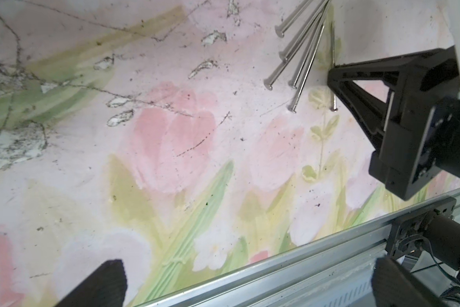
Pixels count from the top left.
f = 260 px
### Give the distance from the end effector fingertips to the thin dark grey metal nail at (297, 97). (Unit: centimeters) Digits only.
15.2

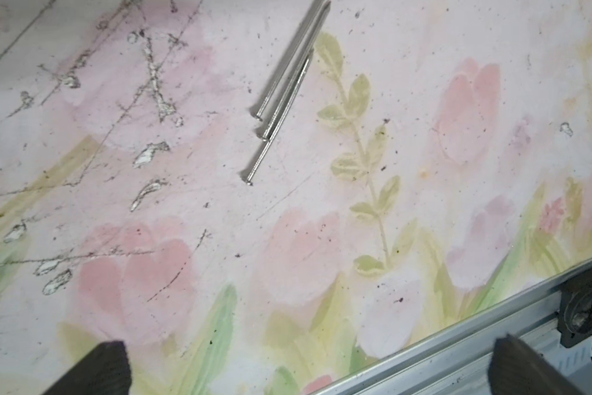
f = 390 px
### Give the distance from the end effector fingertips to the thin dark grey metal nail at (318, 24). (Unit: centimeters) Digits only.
15.0

